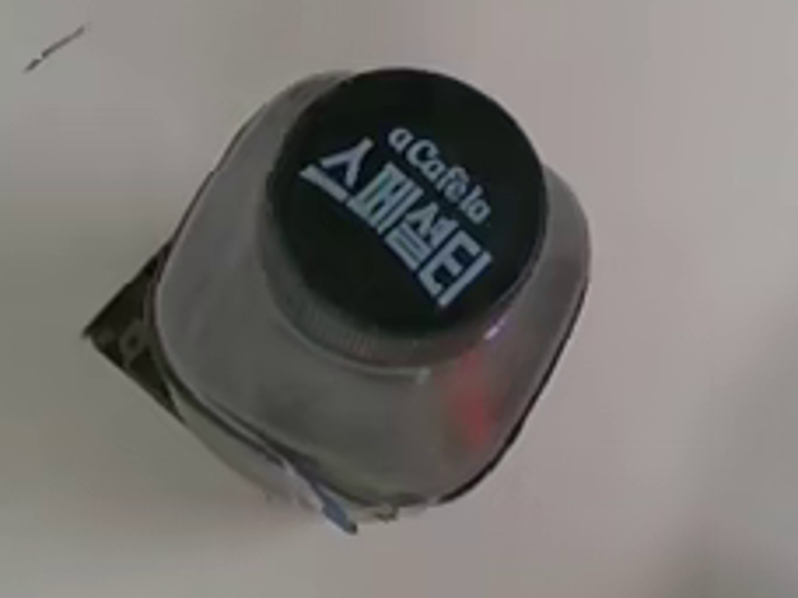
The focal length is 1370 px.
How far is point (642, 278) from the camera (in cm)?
36.2
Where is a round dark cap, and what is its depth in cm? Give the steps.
Pixel: (407, 183)
Edge pixels: (375, 70), (442, 338)
Size in the image = √((442 − 375)² + (338 − 70)²) = 276 px
Real size ≈ 3.8 cm
Depth = focal length × real size ÷ size in the image = 1370 × 3.8 ÷ 276 = 18.9 cm
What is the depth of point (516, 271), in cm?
18.5
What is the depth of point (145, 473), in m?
0.33
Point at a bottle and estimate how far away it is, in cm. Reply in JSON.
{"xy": [376, 264], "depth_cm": 18.2}
